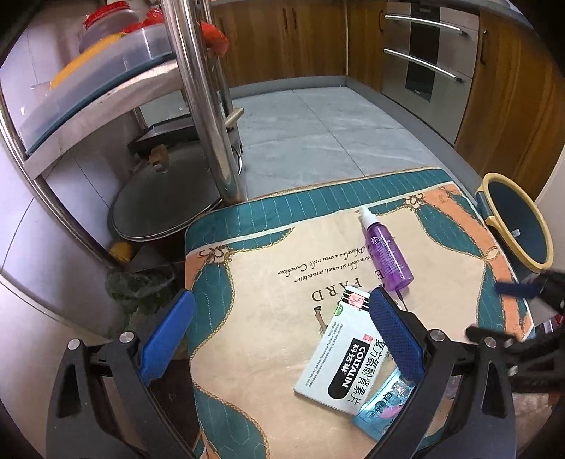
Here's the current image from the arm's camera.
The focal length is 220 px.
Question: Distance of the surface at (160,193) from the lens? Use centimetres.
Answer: I'd say 39.6 cm.

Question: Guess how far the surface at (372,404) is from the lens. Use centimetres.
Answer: The camera is 15.2 cm from the surface at (372,404).

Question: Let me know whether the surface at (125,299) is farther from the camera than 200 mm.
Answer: Yes

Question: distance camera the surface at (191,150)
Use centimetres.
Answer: Its depth is about 48.2 cm.

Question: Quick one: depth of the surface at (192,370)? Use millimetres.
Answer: About 196 mm.

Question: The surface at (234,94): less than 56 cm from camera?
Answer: No

